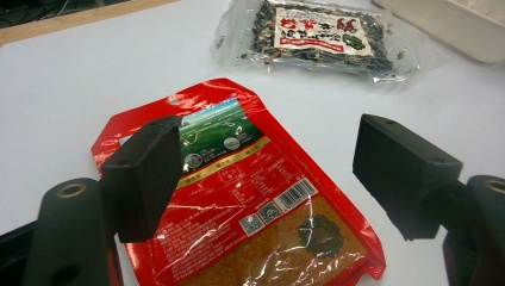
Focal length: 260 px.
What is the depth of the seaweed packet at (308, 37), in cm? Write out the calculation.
Actual size ≈ 25.0 cm
Endpoints: (218, 26), (413, 51)
Size in pixels = √((413 - 218)² + (51 - 26)²) = 197 px
Depth = focal length · actual size / size in pixels = 260 · 25.0 / 197 = 33.0 cm
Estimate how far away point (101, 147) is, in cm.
21.1
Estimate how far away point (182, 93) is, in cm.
25.3
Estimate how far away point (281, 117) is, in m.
0.259
